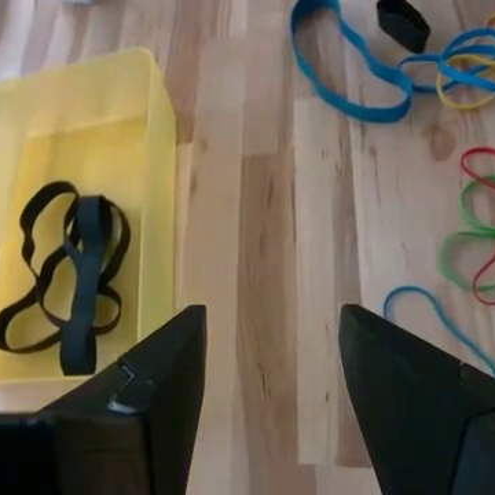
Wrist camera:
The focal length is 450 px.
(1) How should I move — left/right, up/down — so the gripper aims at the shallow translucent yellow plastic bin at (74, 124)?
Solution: 17.0 centimetres to the left and 2.4 centimetres up
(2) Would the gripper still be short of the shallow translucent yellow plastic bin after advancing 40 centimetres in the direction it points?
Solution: no
